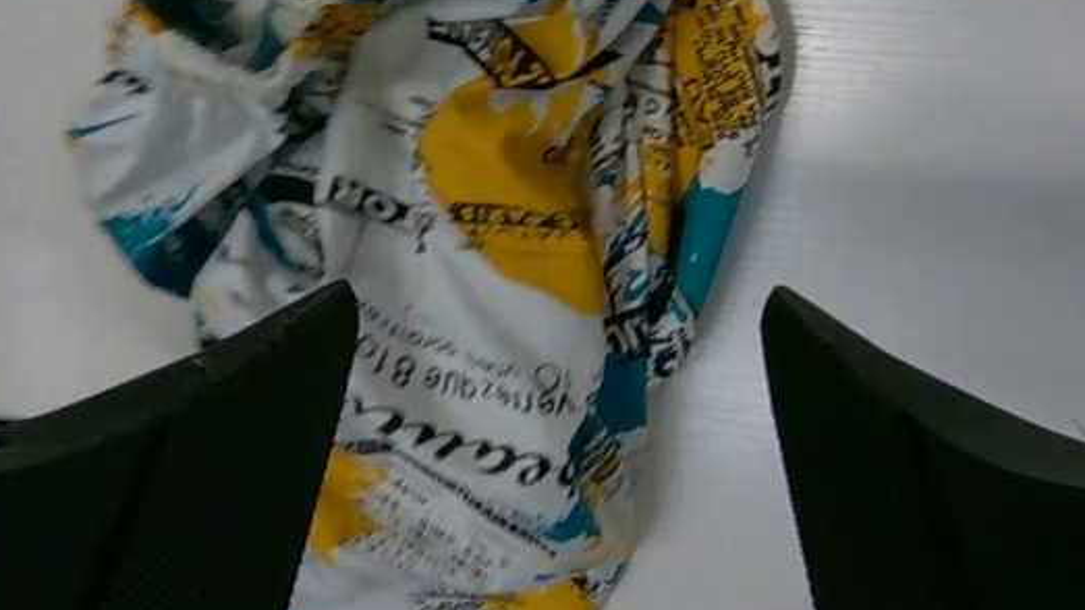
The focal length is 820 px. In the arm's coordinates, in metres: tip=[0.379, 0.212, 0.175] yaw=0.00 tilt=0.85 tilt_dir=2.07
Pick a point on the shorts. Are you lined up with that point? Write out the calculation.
Shorts: at (509, 162)
Going straight down, the gripper lands at: (787, 193)
Gap right in the picture ~ -0.076 m
Gap up in the picture ~ 0.012 m
Picture right, in the arm's axes = (cos(yaw), sin(yaw)) = (cos(0.00), sin(0.00)) = (1.000, 0.000)
Picture up, in the arm's axes = (-sin(yaw), cos(yaw)) = (0.000, 1.000)
Move = gap right * picture right + gap up * picture up = -0.076 * (1.000, 0.000) + 0.012 * (0.000, 1.000) = (-0.076, 0.012) m
Goal = tip + move = (0.379, 0.212) + (-0.076, 0.012) = (0.303, 0.224) m
Length of the move = sqrt((-0.076)**2 + 0.012**2) = 0.077 m
Lined up (within 0.02 m)? 0.077 >= 0.02, so no
